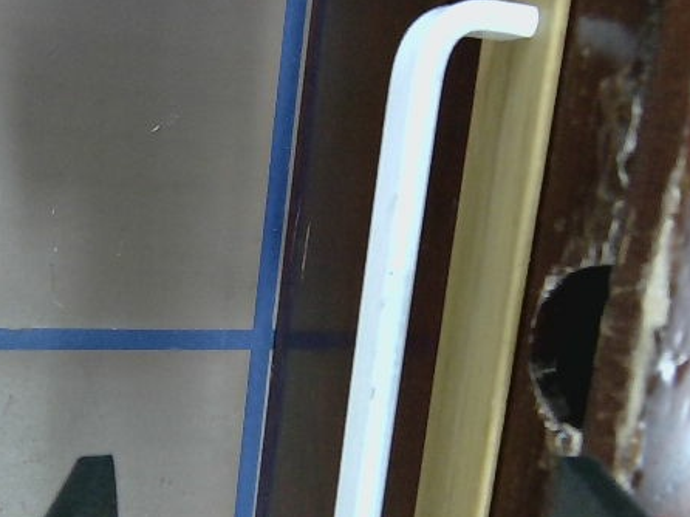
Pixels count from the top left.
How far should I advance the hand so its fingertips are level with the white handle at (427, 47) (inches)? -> 0.9 in.
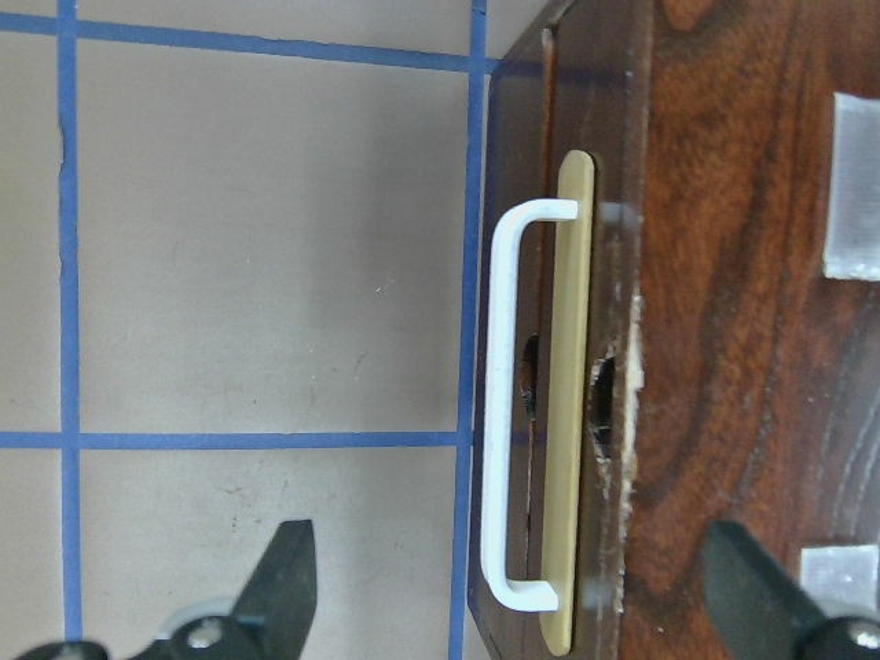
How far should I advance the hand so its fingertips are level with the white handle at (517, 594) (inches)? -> 3.3 in.
